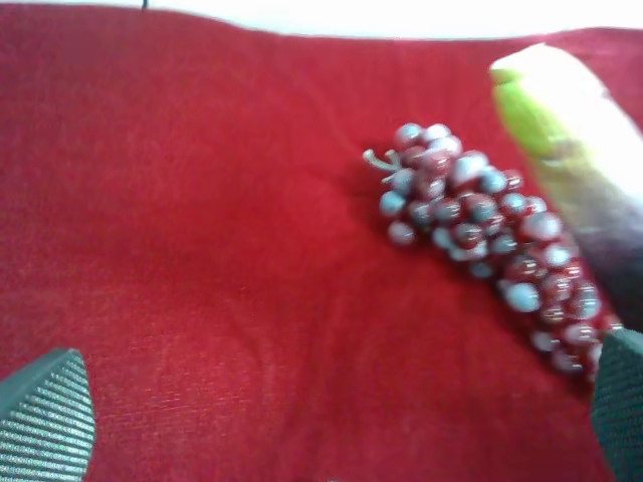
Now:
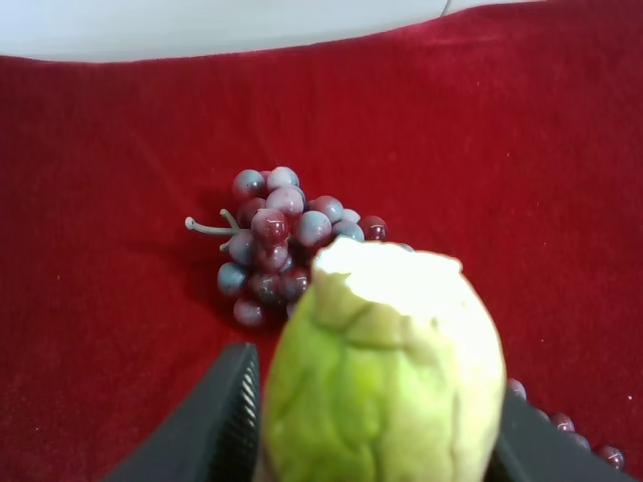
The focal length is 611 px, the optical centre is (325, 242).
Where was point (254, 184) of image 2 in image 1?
[412, 136]
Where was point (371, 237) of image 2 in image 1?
[507, 185]
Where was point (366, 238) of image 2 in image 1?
[505, 185]
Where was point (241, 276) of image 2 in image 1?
[401, 202]
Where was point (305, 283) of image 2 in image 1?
[456, 209]
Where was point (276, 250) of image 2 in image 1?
[437, 182]
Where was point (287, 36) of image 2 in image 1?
[431, 31]
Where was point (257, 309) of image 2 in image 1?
[410, 230]
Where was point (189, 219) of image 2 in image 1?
[368, 151]
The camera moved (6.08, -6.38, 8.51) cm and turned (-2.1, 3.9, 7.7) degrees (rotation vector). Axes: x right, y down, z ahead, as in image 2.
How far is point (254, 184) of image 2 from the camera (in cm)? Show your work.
Match in image 1: (412, 136)
Lens distortion: small
With the camera's turn undone = (412, 136) rotated by (2.1, -3.9, -7.7) degrees = (354, 106)
Parallax in x = 354 - 254 = 100 px
Pixels from centre = 354 - 325 = 29 px
Depth = (focal length · move right - pixels from centre · move ahead) / parallax = (611 · 6.08 - 29 · 8.51) / 100 = (3714.88 - 246.79) / 100 = 3468.09 / 100 = 34.7 cm
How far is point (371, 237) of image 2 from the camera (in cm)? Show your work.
Match in image 1: (507, 185)
Lens distortion: small
With the camera's turn undone = (507, 185) rotated by (2.1, -3.9, -7.7) degrees = (453, 143)
Parallax in y = 143 - 237 = -94 px
Pixels from centre = 143 - 242 = -99 px
Depth = (focal length · move down - pixels from centre · move ahead) / parallax = (611 · (-6.38) - (-99) · 8.51) / (-94) = (-3898.18 - (-842.49)) / (-94) = -3055.69 / (-94) = 32.5 cm
